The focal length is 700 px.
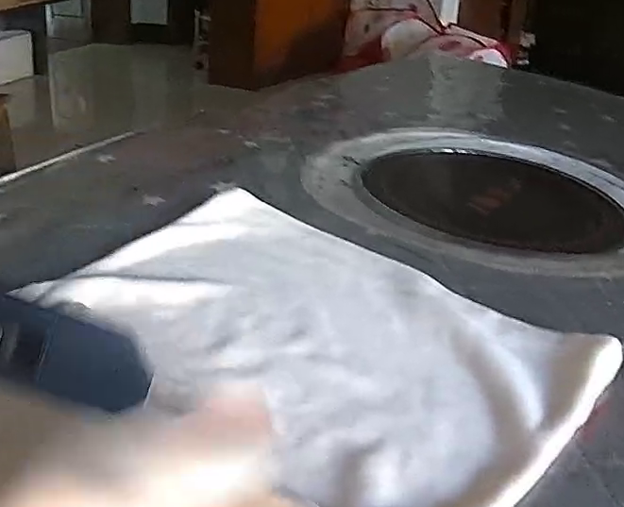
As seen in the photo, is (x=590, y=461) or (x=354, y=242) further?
(x=354, y=242)

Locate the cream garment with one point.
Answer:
(193, 430)

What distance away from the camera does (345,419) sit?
0.30 metres

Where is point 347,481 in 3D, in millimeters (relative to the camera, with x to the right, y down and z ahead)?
(14, 89, 264)

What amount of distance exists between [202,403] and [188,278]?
11.9 centimetres

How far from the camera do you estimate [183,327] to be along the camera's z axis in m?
0.36

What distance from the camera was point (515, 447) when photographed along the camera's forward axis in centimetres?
28.1

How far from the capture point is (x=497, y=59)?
9.762 ft

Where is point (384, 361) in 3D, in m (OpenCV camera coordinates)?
(0.035, 0.052, 0.339)

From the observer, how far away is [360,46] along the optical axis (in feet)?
12.45

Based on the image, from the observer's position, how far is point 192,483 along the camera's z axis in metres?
0.24

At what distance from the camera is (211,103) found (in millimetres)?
3379

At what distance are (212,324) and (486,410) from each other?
0.480 feet

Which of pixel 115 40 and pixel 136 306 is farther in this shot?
pixel 115 40

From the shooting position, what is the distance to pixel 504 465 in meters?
0.27

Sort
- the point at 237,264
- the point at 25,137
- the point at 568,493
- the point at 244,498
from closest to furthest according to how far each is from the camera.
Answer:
the point at 244,498, the point at 568,493, the point at 237,264, the point at 25,137

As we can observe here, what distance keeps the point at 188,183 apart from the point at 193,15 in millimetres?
4222

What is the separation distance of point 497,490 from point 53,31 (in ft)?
16.91
